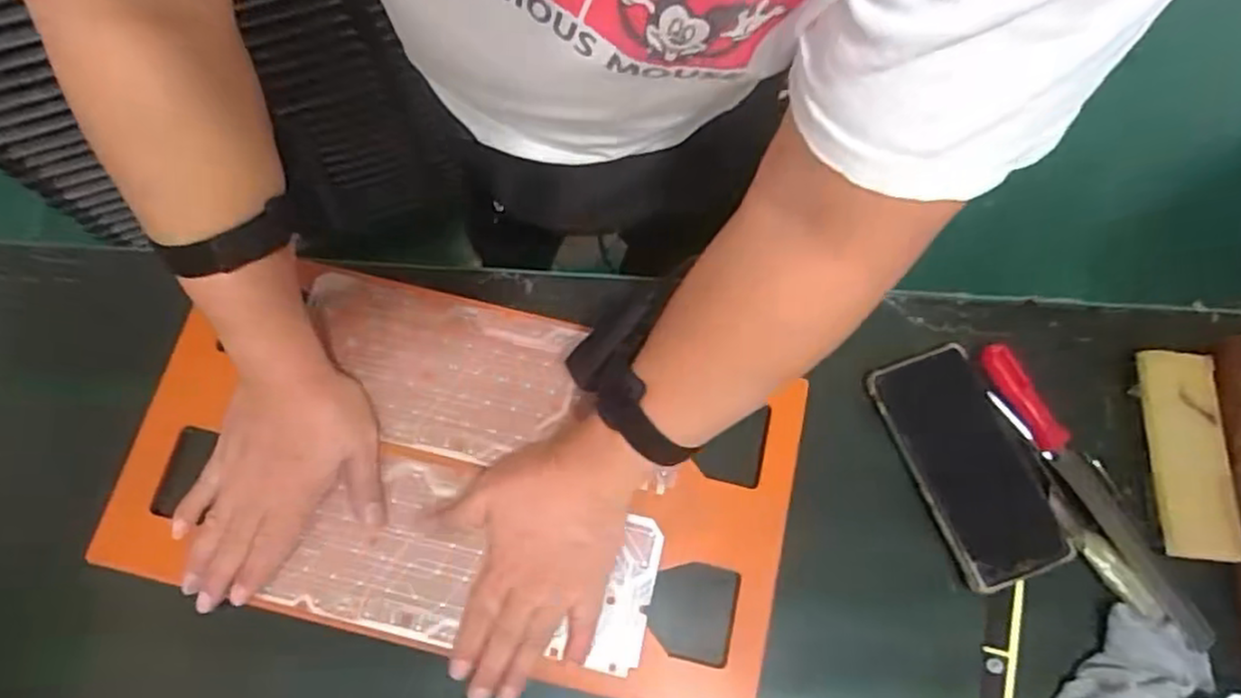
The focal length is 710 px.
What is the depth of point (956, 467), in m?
0.489
